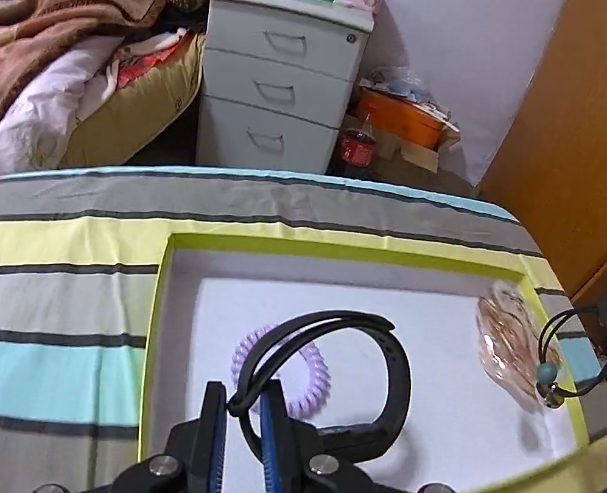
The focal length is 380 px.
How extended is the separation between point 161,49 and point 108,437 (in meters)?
0.906

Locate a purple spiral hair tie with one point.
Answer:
[307,381]

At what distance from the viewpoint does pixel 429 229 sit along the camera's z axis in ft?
1.085

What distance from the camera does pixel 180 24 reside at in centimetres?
85.9

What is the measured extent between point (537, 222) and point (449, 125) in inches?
16.27

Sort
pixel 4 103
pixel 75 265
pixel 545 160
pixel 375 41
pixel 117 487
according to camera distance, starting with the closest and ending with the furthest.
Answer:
pixel 117 487 < pixel 75 265 < pixel 4 103 < pixel 545 160 < pixel 375 41

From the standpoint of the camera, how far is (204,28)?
0.867 meters

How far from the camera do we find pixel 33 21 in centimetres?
60.8

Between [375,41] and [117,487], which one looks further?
[375,41]

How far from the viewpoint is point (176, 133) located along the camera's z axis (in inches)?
41.33

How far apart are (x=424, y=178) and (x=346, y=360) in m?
1.110

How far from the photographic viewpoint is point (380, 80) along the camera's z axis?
1.186 m

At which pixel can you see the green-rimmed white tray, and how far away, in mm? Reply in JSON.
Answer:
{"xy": [152, 338], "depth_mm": 159}

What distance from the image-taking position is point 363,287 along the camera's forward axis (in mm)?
252

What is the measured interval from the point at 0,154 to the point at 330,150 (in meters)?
0.806

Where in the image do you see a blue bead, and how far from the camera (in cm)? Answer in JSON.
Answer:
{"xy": [548, 373], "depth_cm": 19.4}

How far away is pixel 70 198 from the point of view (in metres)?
0.244

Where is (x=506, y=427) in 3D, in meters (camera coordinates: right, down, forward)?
(0.144, 0.114, 0.205)

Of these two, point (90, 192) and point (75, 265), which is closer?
point (75, 265)

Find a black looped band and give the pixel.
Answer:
[392,363]

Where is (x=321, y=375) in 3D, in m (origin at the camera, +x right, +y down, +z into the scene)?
(0.011, 0.068, 0.190)

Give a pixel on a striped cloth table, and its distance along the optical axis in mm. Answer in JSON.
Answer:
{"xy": [22, 327], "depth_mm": 165}
